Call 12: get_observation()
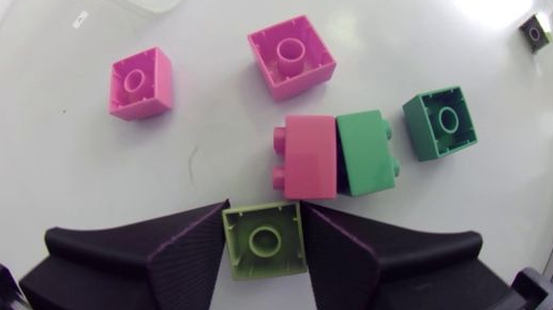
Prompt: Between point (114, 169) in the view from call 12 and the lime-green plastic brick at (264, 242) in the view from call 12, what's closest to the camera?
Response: lime-green plastic brick at (264, 242) in the view from call 12

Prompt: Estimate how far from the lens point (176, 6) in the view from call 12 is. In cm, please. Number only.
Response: 13.5

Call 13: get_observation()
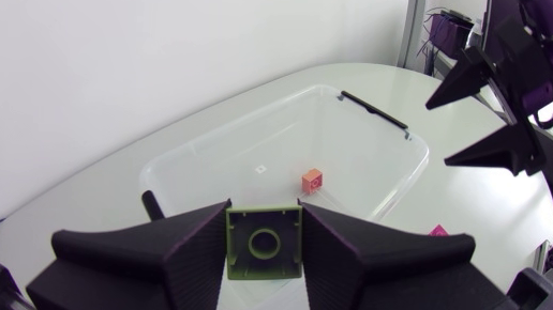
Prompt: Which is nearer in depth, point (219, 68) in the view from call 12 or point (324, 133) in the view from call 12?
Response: point (324, 133) in the view from call 12

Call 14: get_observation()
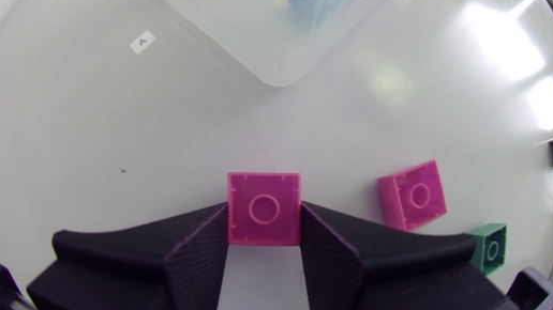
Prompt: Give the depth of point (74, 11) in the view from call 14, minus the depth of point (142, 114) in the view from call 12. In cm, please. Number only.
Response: 3.6

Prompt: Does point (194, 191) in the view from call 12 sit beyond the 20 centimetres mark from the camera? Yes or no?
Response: no

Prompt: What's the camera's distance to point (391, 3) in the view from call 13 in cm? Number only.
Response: 95.4

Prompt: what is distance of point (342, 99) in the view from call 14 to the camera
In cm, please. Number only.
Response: 14.0

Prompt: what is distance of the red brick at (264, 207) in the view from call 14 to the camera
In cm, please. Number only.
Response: 10.3

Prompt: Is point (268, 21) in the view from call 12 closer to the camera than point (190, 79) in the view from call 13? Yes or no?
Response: yes

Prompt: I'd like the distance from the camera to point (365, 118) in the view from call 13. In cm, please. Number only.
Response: 30.5

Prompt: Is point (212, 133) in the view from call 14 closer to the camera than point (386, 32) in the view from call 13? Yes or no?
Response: yes

